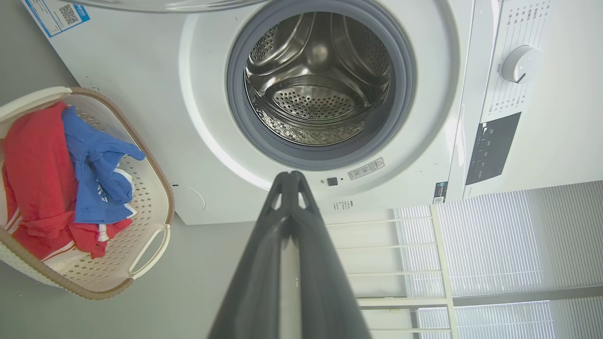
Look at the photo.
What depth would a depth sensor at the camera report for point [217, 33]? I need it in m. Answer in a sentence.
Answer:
By my estimate, point [217, 33] is 0.383m from the camera.
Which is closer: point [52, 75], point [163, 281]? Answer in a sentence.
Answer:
Between point [52, 75] and point [163, 281], the one closer to the camera is point [52, 75].
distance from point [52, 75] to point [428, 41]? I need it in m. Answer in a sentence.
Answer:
In the real scene, point [52, 75] and point [428, 41] are separated by 0.675m, point to point.
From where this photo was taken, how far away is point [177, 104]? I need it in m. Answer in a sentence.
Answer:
Point [177, 104] is at a depth of 0.447m.
